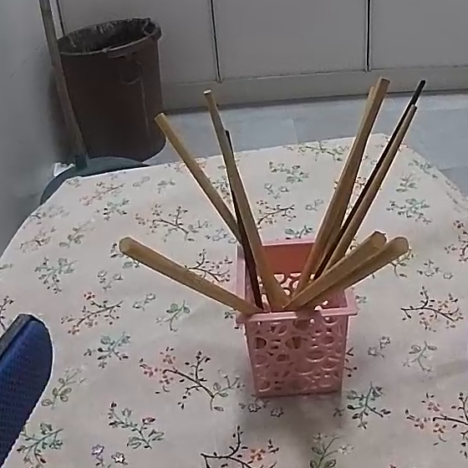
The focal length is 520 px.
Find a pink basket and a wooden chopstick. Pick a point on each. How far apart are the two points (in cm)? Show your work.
Pink basket: pixel (298, 353), depth ≈ 34.3 cm
Wooden chopstick: pixel (173, 138), depth ≈ 36.1 cm
Gap across the image ≈ 17.4 cm
Depth gap = 36.1 - 34.3 = 1.8 cm
Total distance = √(gap across the image² + depth gap²) = √(17.4² + 1.8²) = 17.5 cm
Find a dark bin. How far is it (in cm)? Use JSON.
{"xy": [113, 73], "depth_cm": 105.4}
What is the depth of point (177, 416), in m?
0.360
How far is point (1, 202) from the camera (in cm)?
87.3
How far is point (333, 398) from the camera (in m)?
0.368
